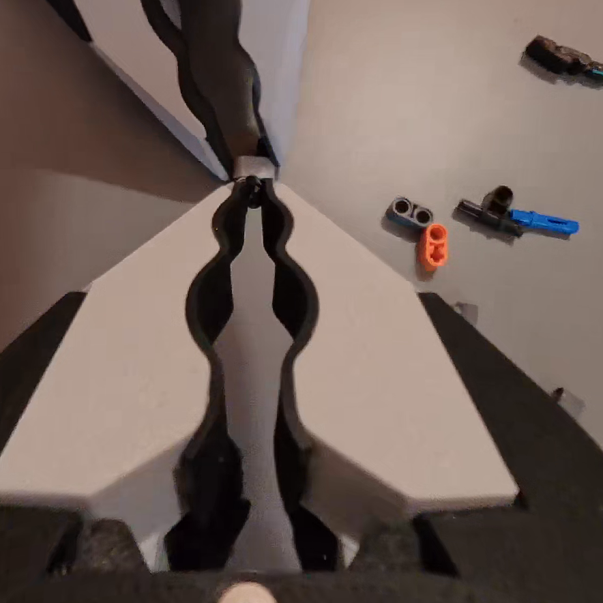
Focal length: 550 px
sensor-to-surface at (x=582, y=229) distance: 20.7 cm
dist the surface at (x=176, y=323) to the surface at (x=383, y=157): 14.0 cm
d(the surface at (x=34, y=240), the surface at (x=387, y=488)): 16.4 cm
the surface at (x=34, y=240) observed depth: 18.7 cm
